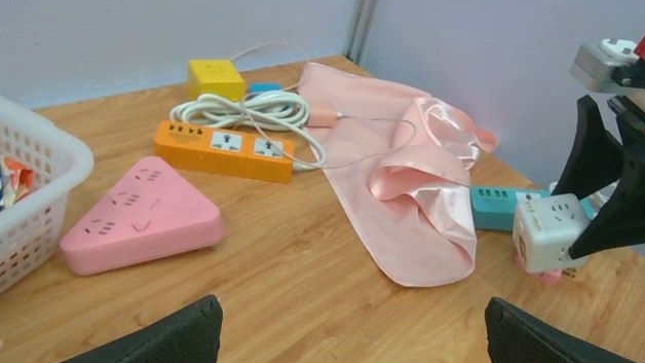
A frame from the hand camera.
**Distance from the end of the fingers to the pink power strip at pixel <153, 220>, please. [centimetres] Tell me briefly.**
My estimate: 31 cm.

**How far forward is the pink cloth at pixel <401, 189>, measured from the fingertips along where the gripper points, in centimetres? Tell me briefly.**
Roughly 34 cm ahead of the tips.

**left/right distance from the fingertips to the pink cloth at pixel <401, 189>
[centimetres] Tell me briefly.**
It comes to 6 cm to the right.

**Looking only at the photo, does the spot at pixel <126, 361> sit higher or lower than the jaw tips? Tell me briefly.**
The spot at pixel <126, 361> is lower in the photo.

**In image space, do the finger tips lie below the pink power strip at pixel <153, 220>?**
Yes.

